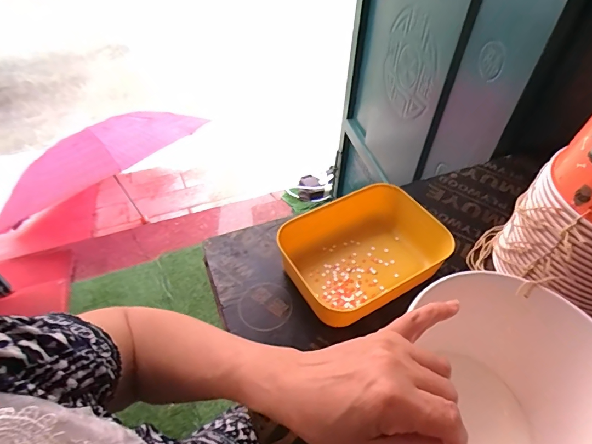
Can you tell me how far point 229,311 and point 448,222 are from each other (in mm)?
332

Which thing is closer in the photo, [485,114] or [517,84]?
[517,84]

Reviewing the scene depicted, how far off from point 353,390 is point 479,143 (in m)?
0.652

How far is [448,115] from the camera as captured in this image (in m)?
0.848

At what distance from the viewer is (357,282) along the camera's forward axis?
47.3 cm

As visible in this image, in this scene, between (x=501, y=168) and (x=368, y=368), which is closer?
(x=368, y=368)

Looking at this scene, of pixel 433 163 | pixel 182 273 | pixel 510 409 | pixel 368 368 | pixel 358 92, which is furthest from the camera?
pixel 182 273

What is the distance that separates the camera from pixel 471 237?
0.533 meters

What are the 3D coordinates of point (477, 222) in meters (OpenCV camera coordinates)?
(0.265, 0.000, 0.553)

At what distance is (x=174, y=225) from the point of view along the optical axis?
5.580ft

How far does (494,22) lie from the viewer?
67.1 centimetres

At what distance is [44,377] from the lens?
23.6cm

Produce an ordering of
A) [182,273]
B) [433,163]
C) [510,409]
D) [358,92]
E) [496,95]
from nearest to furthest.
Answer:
[510,409]
[496,95]
[433,163]
[358,92]
[182,273]

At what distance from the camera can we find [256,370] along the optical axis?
27.4cm

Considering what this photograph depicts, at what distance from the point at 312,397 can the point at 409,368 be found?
63 mm

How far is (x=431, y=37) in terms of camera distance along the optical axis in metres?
0.829

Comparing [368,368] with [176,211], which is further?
[176,211]

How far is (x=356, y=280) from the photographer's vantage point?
18.67 inches

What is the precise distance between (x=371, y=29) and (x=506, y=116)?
678 millimetres

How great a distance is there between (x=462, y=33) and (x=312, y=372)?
2.413 ft

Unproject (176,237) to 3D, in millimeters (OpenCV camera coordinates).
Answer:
(-510, 64, 1618)

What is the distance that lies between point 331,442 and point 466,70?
0.761 metres

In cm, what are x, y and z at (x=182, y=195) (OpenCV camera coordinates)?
(-65.0, -15.2, 216.9)
